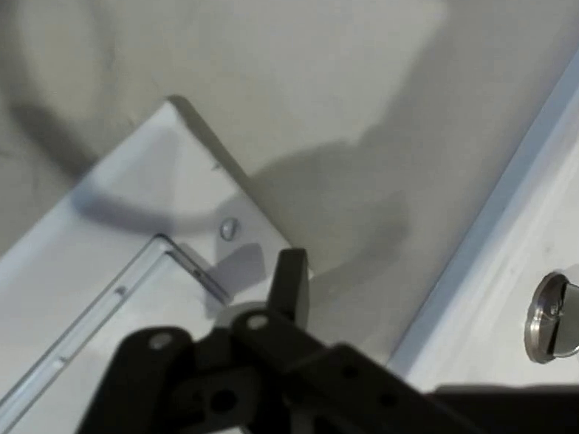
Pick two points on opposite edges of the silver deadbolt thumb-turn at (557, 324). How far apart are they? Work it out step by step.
Physical size ≈ 5.7 cm
Endpoints: (543, 363), (574, 284)
Apparent size = √((574 − 543)² + (363 − 284)²) = 85 px
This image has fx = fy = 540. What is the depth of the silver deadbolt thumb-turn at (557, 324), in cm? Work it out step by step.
Depth = focal length × physical size ÷ apparent size = 540 × 5.7 ÷ 85 = 36.2 cm
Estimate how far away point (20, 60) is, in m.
0.125
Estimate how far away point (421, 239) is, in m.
0.243
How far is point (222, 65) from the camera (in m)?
0.162
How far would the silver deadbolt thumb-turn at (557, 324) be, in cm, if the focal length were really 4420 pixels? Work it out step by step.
Depth = focal length × physical size ÷ apparent size = 4420 × 5.7 ÷ 85 = 296.4 cm
